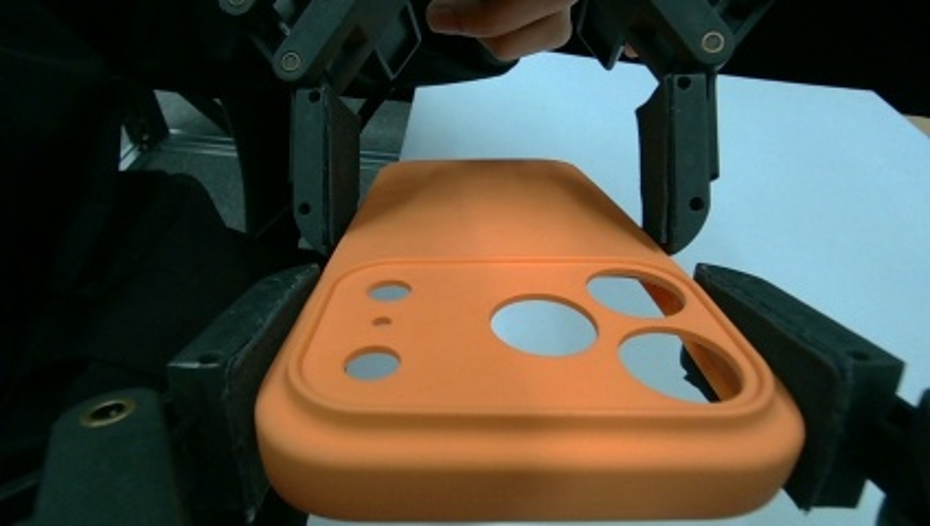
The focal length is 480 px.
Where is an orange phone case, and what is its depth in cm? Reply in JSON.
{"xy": [494, 432], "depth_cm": 5.7}
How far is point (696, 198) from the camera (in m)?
0.10
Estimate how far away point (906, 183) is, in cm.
40.1
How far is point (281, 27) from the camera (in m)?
0.12
